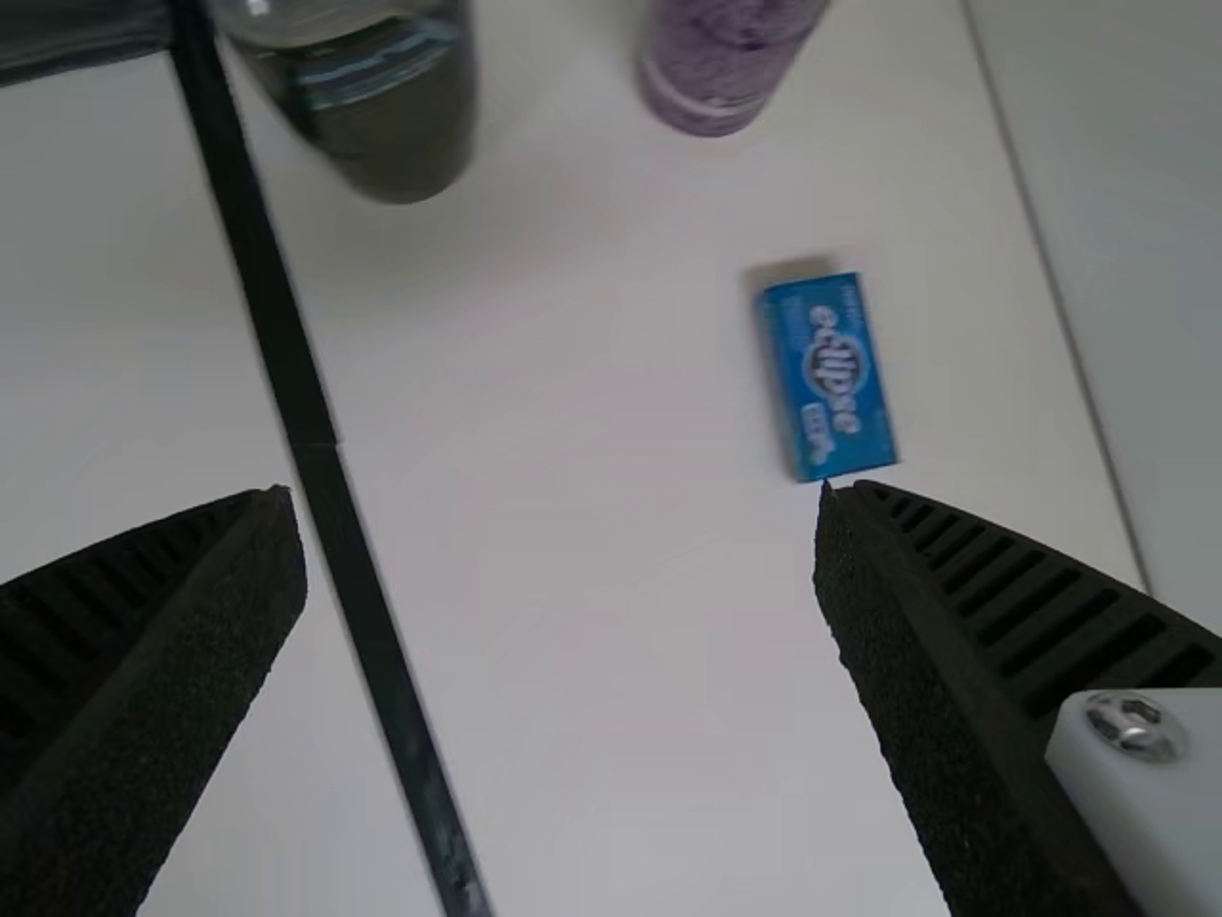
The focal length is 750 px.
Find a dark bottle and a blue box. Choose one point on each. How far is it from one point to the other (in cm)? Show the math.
Dark bottle: at (371, 77), depth ≈ 19.4 cm
Blue box: at (816, 329), depth ≈ 28.7 cm
Gap across the image ≈ 14.9 cm
Depth gap = 28.7 − 19.4 = 9.3 cm
Total distance = √(gap across the image² + depth gap²) = √(14.9² + 9.3²) = 17.6 cm
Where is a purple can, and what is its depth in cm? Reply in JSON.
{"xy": [715, 56], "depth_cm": 24.9}
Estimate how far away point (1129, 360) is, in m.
0.32
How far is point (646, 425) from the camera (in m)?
0.30
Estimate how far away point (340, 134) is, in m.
0.22
